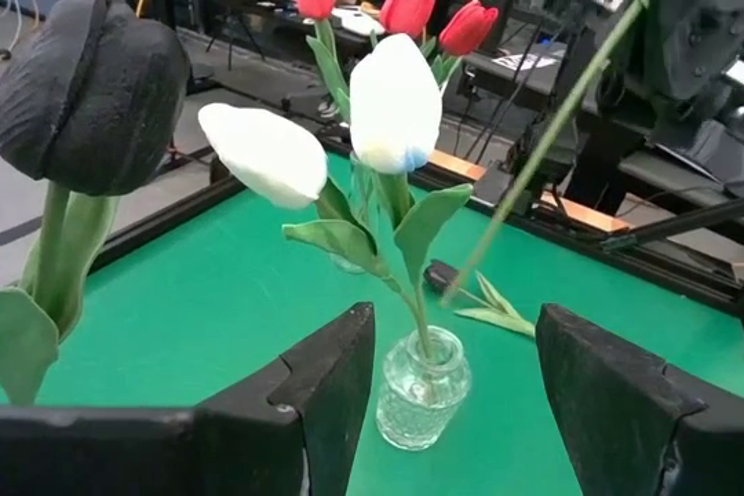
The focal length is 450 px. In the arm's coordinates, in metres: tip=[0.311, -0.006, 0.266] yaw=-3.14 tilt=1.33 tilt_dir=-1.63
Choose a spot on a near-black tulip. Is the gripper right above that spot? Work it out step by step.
Near-black tulip: at (90, 91)
Where the gripper would land: below the image
Error right in the image ≈ -0.088 m
Error up in the image ≈ 0.016 m
Image right, in the arm's axes = (cos(yaw), sin(yaw)) = (cos(-3.14), sin(-3.14)) = (-1.000, -0.002)
Image up, in the arm's axes = (-sin(yaw), cos(yaw)) = (0.002, -1.000)
Move = error right · image right + error up · image up = -0.088 · (-1.000, -0.002) + 0.016 · (0.002, -1.000) = (0.088, -0.016) m
Goal = tip + move = (0.311, -0.006) + (0.088, -0.016) = (0.399, -0.022) m
Distance to move = √(0.088² + (-0.016)²) = 0.089 m
Lined up (within 0.02 m)? 0.089 ≥ 0.02, so no
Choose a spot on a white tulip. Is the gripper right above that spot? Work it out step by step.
White tulip: at (396, 91)
Where the gripper would land: below the image
Error right in the image ≈ -0.023 m
Error up in the image ≈ 0.072 m
Image right, in the arm's axes = (cos(yaw), sin(yaw)) = (cos(-3.14), sin(-3.14)) = (-1.000, -0.002)
Image up, in the arm's axes = (-sin(yaw), cos(yaw)) = (0.002, -1.000)
Move = error right · image right + error up · image up = -0.023 · (-1.000, -0.002) + 0.072 · (0.002, -1.000) = (0.023, -0.072) m
Goal = tip + move = (0.311, -0.006) + (0.023, -0.072) = (0.334, -0.078) m
Distance to move = √(0.023² + (-0.072)²) = 0.076 m
Lined up (within 0.02 m)? 0.076 ≥ 0.02, so no
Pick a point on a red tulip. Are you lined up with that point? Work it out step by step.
Red tulip: at (469, 26)
Where the gripper would land: below the image
Error right in the image ≈ 0.030 m
Error up in the image ≈ 0.312 m
Image right, in the arm's axes = (cos(yaw), sin(yaw)) = (cos(-3.14), sin(-3.14)) = (-1.000, -0.002)
Image up, in the arm's axes = (-sin(yaw), cos(yaw)) = (0.002, -1.000)
Move = error right · image right + error up · image up = 0.030 · (-1.000, -0.002) + 0.312 · (0.002, -1.000) = (-0.029, -0.312) m
Goal = tip + move = (0.311, -0.006) + (-0.029, -0.312) = (0.282, -0.318) m
Distance to move = √((-0.029)² + (-0.312)²) = 0.313 m
Lined up (within 0.02 m)? 0.313 ≥ 0.02, so no
